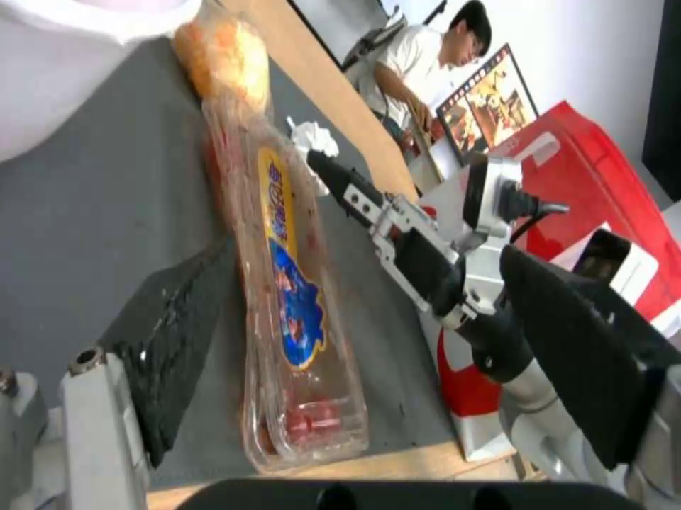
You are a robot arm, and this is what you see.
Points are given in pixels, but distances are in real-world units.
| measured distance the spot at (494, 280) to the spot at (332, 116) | 16.7 inches |
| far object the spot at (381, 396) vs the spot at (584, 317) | the spot at (381, 396) |
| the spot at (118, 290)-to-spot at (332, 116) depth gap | 16.6 inches |
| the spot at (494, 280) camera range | 9.3 inches |
